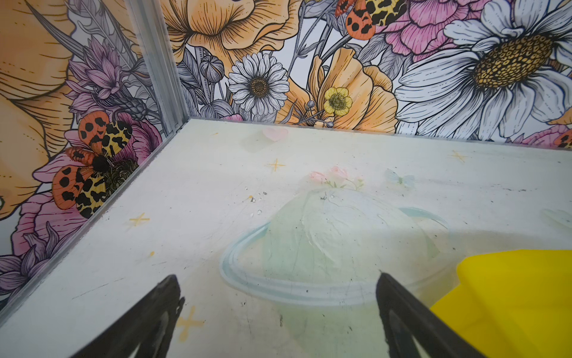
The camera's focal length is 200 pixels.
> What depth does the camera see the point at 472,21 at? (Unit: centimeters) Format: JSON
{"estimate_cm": 32.3}
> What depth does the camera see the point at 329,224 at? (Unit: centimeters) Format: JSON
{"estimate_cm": 24.9}
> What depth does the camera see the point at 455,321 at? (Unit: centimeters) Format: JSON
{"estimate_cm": 14.5}
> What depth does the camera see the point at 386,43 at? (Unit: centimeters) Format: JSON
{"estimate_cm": 35.4}
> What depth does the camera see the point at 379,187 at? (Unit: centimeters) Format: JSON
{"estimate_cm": 30.0}
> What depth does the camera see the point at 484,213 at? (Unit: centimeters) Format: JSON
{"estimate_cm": 26.8}
